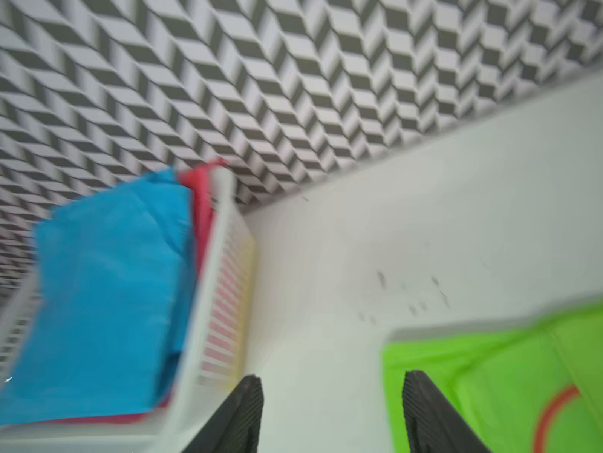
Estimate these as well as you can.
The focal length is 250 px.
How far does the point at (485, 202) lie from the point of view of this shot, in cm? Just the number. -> 28.2
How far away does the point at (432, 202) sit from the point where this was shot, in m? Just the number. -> 0.307
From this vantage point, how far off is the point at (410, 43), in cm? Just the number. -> 26.1
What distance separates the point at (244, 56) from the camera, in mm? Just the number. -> 258
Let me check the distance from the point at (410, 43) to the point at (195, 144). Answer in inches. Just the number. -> 10.5
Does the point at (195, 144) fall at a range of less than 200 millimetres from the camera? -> no
